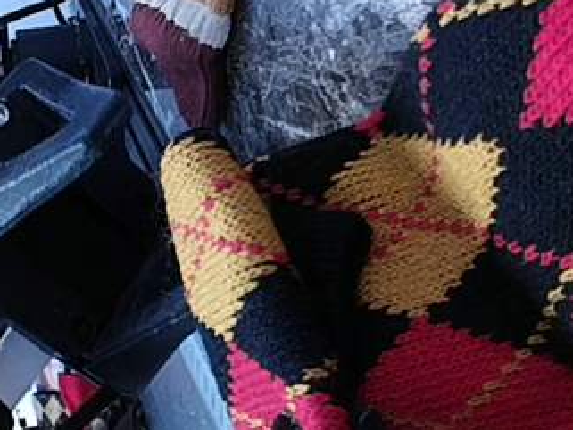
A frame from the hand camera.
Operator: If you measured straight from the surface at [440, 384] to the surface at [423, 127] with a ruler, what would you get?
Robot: From the surface at [440, 384] to the surface at [423, 127] it is 0.041 m.
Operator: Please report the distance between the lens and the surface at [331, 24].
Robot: The surface at [331, 24] sits 0.144 m from the camera.
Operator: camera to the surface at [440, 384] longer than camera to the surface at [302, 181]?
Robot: no
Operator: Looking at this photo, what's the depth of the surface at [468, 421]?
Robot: The image puts the surface at [468, 421] at a depth of 0.084 m.
